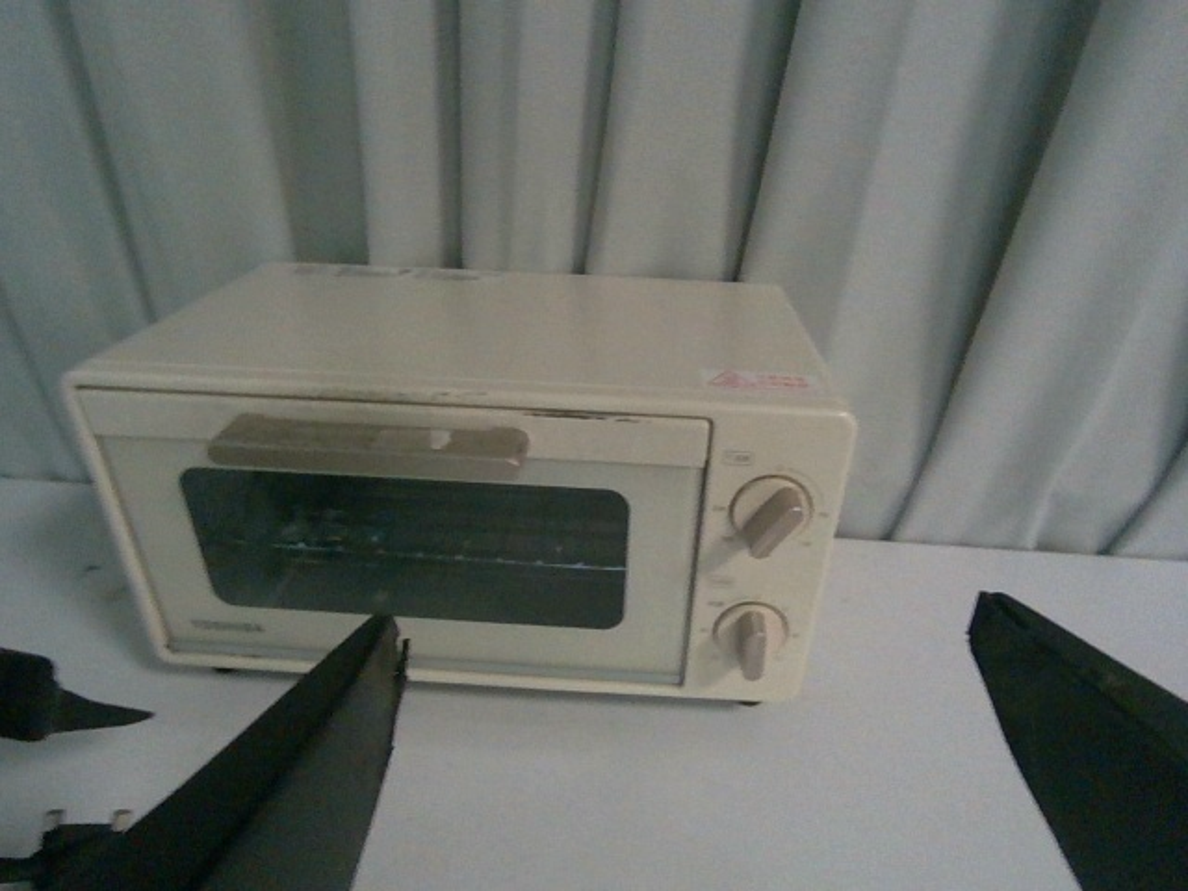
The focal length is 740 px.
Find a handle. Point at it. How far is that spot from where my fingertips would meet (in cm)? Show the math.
Where the fingertips would meet: pixel (653, 620), depth ≈ 10.0 cm
Handle: pixel (257, 440), depth ≈ 30.4 cm
Forward = object depth - fingertip depth = 30.4 - 10.0 = 20.4 cm
Right of the fingertips ≈ -14.7 cm
Down from the fingertips ≈ -2.8 cm
Distance = sqrt(forward^2 + right^2 + down^2) = sqrt(20.4^2 + (-14.7)^2 + (-2.8)^2) = 25.3 cm
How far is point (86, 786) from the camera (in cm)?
36.7
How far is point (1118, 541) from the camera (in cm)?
55.8
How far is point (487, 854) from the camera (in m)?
0.34
